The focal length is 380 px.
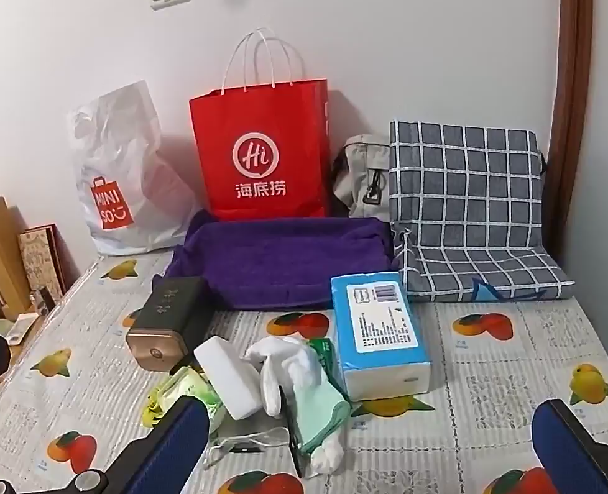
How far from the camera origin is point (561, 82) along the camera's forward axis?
0.604 meters

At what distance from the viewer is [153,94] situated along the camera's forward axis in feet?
2.451

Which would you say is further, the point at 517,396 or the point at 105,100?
the point at 105,100

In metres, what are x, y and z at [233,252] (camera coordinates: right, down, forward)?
(-0.127, 0.008, 0.682)

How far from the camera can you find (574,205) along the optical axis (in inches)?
26.33

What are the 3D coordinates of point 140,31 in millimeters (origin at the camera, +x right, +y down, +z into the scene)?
(-371, -468, 681)

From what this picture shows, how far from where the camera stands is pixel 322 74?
70.2 cm

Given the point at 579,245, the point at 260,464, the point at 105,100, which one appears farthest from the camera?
the point at 579,245

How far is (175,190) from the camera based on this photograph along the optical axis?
702mm

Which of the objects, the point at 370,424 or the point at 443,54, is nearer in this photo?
the point at 370,424

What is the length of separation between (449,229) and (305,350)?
1.091ft

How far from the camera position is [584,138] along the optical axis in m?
0.607

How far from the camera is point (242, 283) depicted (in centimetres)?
59.7

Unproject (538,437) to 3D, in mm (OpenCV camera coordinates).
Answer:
(66, 54, 85)

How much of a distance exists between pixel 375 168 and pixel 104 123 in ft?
1.596

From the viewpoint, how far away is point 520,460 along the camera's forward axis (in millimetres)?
284

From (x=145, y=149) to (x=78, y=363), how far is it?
0.365 m

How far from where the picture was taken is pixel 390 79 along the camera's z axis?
69.0 centimetres

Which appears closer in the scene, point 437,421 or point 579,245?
point 437,421

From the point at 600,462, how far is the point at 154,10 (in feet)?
2.980

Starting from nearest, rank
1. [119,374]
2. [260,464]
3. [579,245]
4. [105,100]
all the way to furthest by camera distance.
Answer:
[260,464] < [119,374] < [105,100] < [579,245]

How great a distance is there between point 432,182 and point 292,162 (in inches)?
9.59

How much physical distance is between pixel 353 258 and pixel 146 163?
40.0 cm
